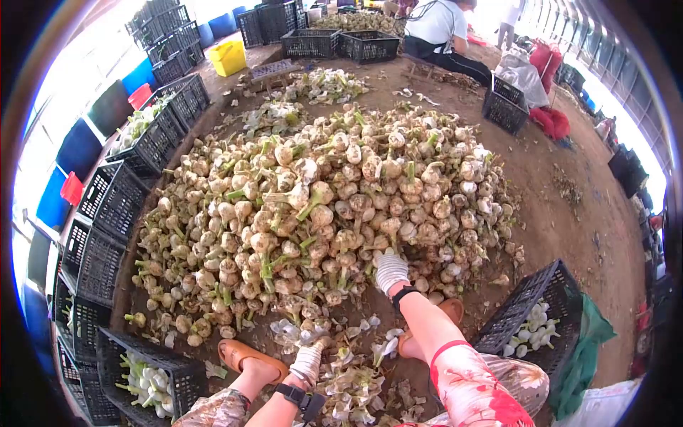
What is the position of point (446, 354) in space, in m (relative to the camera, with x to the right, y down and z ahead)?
(0.150, 0.192, 0.261)

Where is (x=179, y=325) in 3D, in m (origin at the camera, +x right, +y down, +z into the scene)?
(-0.566, 0.337, 0.523)

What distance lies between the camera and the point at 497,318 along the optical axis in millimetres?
598

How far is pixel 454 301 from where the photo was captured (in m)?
0.63

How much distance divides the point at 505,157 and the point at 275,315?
1.50m

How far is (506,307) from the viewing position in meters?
0.63

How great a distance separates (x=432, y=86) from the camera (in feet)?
4.35

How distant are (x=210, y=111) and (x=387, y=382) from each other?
1.60m

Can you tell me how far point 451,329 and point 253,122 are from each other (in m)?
1.22

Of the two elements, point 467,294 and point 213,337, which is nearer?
point 213,337

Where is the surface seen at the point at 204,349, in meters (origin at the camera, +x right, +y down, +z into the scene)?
(-0.510, 0.443, 0.570)

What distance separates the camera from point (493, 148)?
3.594 ft

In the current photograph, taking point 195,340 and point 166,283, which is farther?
point 166,283

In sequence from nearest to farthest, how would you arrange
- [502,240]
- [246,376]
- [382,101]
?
[246,376] → [502,240] → [382,101]

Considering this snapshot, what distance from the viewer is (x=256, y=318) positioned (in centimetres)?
63.1

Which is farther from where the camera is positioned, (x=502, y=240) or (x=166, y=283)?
(x=502, y=240)

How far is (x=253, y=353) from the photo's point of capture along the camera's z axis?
0.54 m

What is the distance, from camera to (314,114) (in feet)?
3.60

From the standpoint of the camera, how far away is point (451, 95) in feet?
4.21

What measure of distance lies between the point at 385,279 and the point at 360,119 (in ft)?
1.78

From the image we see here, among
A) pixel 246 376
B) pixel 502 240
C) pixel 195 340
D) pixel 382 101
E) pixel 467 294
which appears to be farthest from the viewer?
pixel 382 101

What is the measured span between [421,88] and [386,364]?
1668 millimetres

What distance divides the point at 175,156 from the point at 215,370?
99.5cm
